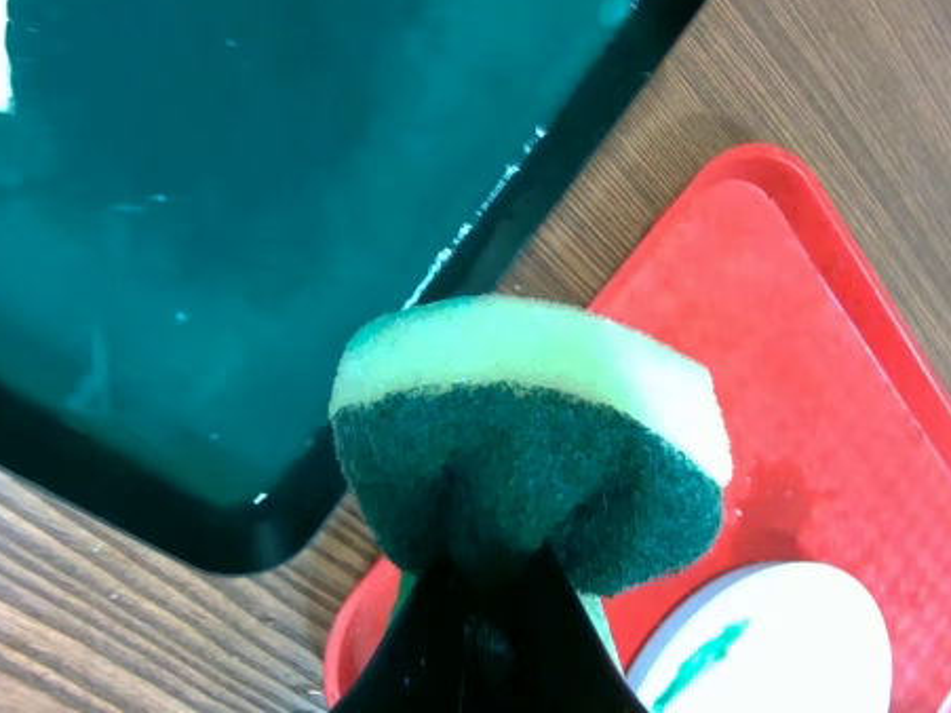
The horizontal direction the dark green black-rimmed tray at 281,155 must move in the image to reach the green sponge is right.
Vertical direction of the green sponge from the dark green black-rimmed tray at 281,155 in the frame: down
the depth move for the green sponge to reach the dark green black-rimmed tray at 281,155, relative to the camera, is farther
